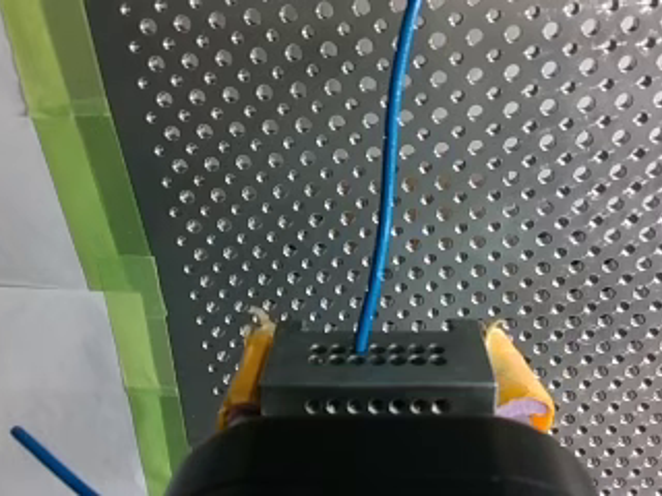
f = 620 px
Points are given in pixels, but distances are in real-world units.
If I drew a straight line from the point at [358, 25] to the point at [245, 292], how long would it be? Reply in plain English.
Straight-line distance, the point at [358, 25] to the point at [245, 292]: 186 millimeters.
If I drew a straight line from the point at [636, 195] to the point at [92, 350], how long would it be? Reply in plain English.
Straight-line distance, the point at [636, 195] to the point at [92, 350]: 382 millimeters.
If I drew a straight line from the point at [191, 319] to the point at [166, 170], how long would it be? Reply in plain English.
Straight-line distance, the point at [191, 319] to the point at [166, 170]: 107 millimeters.
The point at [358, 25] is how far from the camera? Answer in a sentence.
The point at [358, 25] lies at roughly 342 millimeters from the camera.
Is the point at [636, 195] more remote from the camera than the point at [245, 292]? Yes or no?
No.
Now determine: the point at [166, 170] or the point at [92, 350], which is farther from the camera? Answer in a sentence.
Of the point at [166, 170] and the point at [92, 350], the camera is farther from the point at [92, 350].
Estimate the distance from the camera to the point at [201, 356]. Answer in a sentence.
The point at [201, 356] appears at a camera distance of 450 millimeters.
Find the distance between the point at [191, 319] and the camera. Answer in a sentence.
The point at [191, 319] sits 438 millimeters from the camera.
